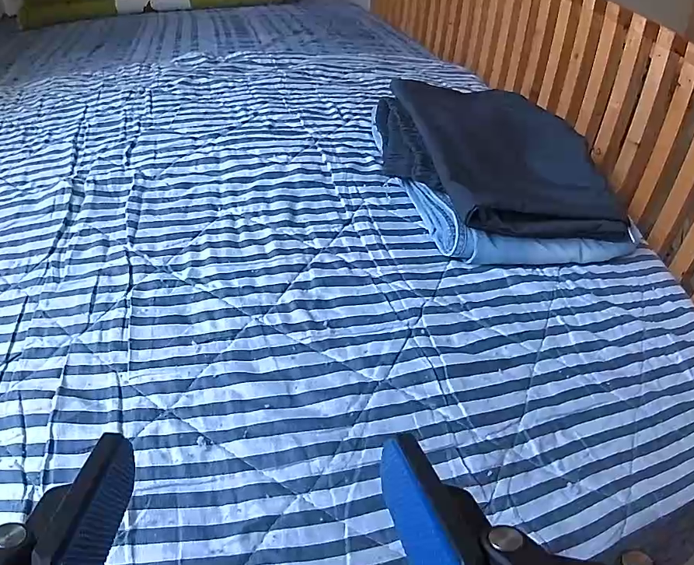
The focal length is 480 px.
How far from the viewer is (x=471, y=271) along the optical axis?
0.446m

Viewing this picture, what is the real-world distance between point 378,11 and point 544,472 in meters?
1.409

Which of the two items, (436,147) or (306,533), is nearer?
(306,533)

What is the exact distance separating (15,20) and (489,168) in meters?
1.741

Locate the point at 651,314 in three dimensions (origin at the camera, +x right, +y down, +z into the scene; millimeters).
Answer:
(334, 26, 446)

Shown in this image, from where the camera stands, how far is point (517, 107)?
1.957 feet

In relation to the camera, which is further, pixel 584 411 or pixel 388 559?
pixel 584 411

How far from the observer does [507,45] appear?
805 millimetres

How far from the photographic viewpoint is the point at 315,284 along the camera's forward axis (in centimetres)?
40.3

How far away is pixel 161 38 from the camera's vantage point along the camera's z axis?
0.963 m

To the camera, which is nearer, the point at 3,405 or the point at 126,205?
the point at 3,405

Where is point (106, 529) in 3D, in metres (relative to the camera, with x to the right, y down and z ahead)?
(-0.052, 0.055, 0.088)

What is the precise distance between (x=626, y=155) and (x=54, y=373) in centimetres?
73.0

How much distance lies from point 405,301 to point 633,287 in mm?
285

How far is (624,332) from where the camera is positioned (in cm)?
41.7

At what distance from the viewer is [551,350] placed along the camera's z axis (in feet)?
1.264

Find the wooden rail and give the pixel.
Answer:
(643, 89)

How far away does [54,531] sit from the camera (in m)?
0.071
